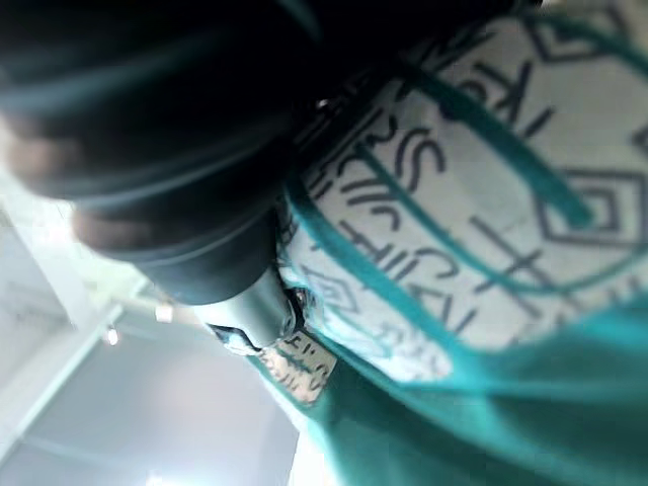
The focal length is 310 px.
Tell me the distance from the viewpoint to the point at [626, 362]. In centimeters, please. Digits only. 6.6
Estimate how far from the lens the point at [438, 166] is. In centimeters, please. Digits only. 6.9
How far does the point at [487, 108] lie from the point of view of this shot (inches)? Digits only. 2.5
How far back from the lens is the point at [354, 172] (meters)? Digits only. 0.076
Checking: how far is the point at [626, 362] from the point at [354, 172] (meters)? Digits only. 0.074
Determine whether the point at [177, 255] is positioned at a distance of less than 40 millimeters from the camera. no
